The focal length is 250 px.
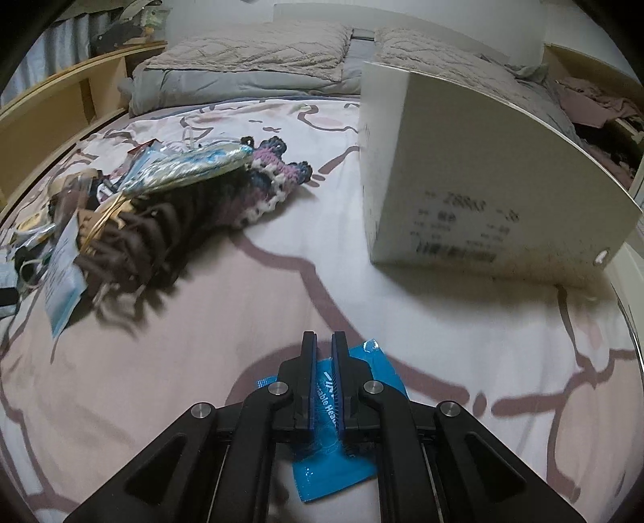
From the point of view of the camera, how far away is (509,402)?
0.092 metres

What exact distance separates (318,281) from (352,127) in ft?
1.003

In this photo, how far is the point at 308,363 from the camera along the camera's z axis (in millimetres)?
92

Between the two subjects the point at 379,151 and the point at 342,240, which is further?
the point at 342,240

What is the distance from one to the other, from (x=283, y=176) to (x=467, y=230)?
129 millimetres

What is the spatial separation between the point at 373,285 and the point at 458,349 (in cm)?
6.1

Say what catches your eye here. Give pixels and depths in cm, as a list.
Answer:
- white cardboard box (483, 181): 10.1 cm
- blue packet (342, 454): 7.6 cm

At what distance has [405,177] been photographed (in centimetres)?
10.9

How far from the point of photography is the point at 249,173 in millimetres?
160

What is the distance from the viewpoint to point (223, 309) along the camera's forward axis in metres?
0.124

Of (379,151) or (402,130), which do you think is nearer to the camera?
(402,130)

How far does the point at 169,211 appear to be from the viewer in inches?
4.64

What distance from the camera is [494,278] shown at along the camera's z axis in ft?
0.496

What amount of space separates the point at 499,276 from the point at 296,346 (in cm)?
15.3

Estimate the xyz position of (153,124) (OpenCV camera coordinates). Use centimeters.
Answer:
(-35.4, -31.7, 35.3)

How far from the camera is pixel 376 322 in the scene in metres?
0.125

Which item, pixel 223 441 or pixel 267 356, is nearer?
pixel 223 441

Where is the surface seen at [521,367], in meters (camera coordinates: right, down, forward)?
(0.115, 0.053, 0.104)
